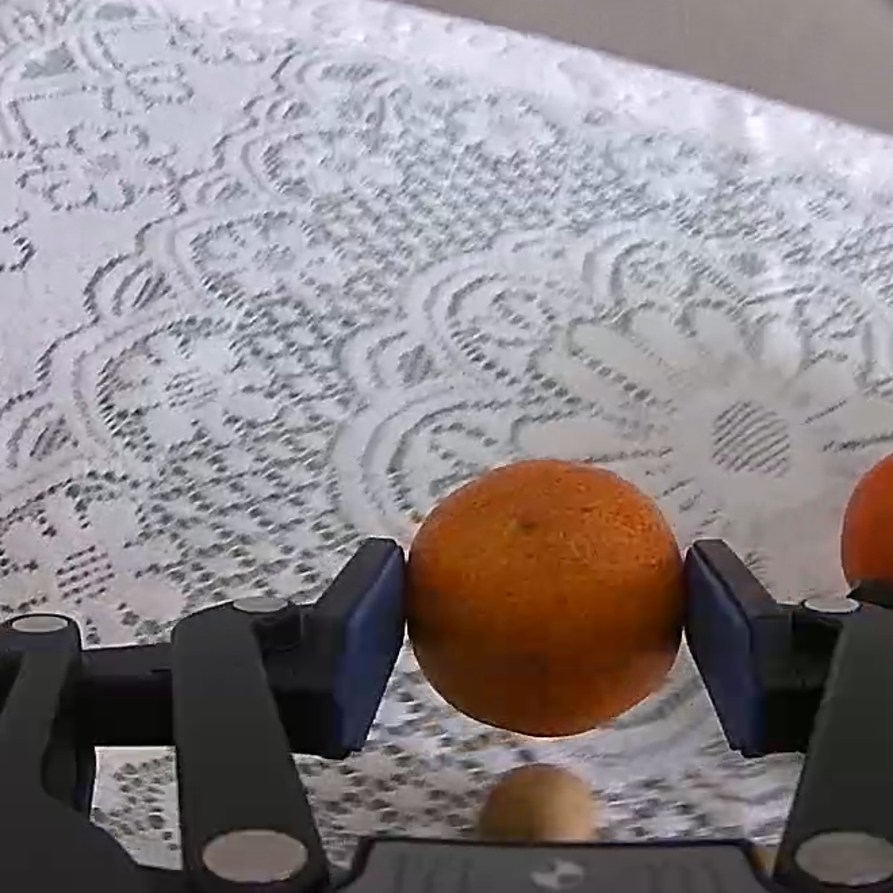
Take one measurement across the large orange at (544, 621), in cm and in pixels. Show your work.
True size: about 4.2 cm
Edge pixels: (544, 462), (544, 735)
Apparent size = 735 - 462 = 273 px
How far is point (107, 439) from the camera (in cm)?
27.2
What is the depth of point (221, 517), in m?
0.263
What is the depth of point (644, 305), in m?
0.380
